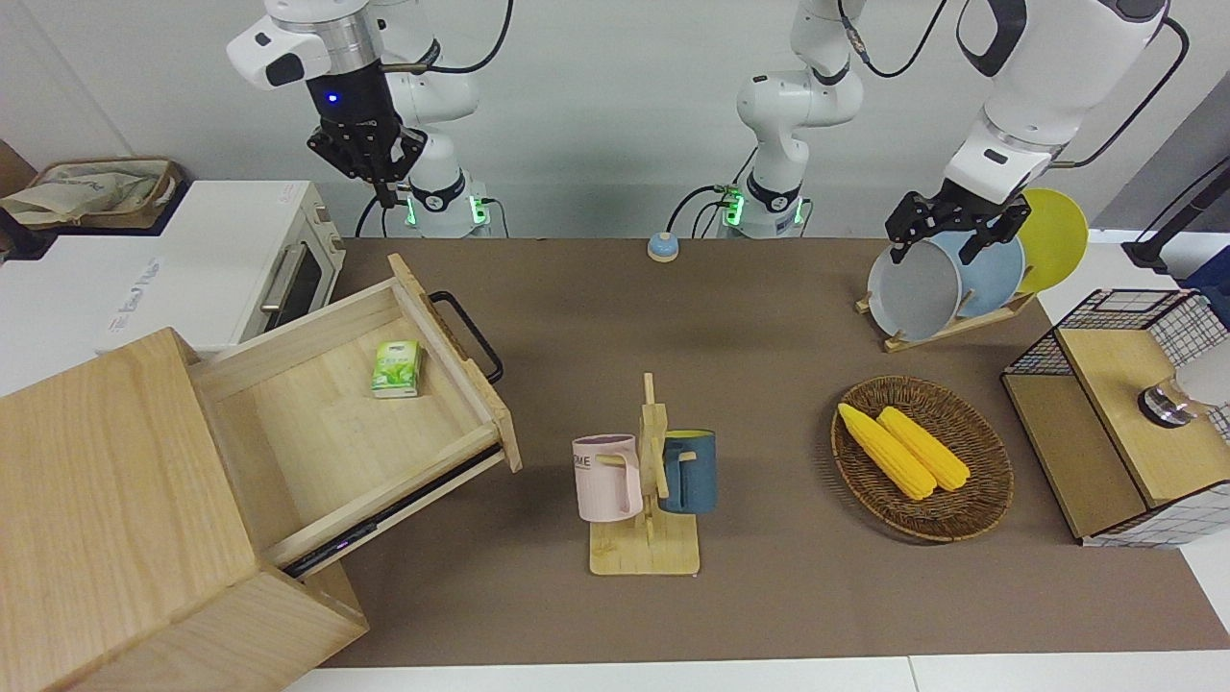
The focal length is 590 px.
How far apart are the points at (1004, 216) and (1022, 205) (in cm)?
2.3
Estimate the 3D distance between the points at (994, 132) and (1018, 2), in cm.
11.3
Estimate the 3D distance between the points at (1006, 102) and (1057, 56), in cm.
6.0
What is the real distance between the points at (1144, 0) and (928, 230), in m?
0.277
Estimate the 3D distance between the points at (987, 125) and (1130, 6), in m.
0.135
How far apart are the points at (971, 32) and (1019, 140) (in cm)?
12.6
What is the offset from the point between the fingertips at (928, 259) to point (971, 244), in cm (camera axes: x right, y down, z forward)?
4.4, -1.6, -1.9
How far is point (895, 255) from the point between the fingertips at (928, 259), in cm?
5.5
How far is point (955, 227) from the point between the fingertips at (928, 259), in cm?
7.1
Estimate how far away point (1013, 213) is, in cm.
69.7
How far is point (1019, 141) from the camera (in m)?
0.575
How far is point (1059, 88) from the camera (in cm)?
52.7
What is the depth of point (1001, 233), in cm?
72.3
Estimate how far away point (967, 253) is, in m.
0.762
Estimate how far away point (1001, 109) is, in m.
0.576
